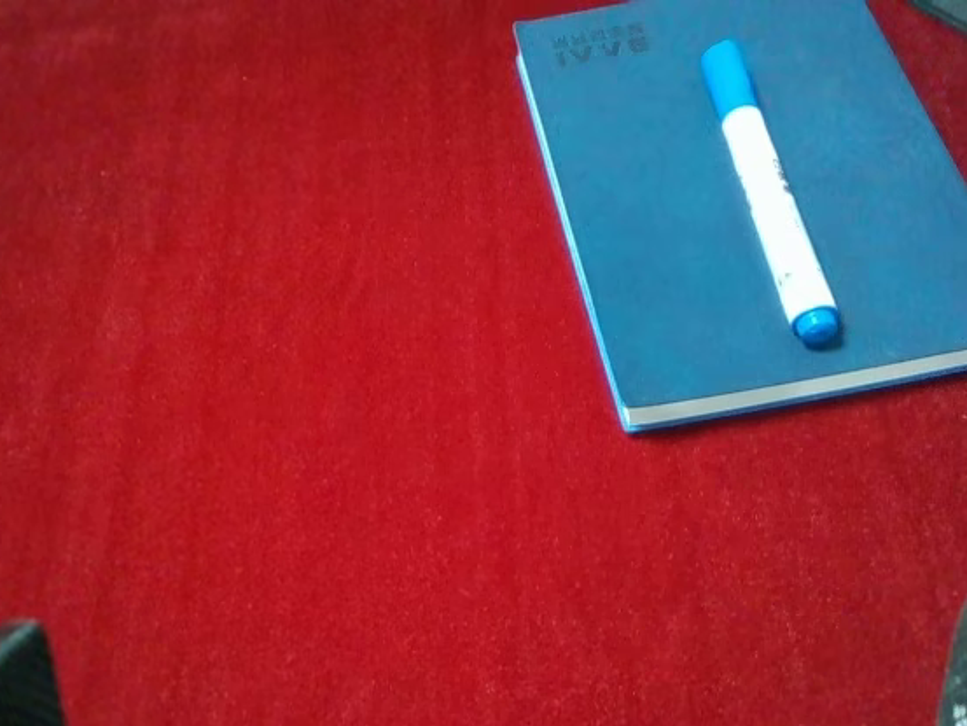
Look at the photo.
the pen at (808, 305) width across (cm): 1.6
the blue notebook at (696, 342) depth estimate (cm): 38.8
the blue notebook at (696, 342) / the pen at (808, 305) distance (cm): 4.0
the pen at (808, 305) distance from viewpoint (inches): 14.8
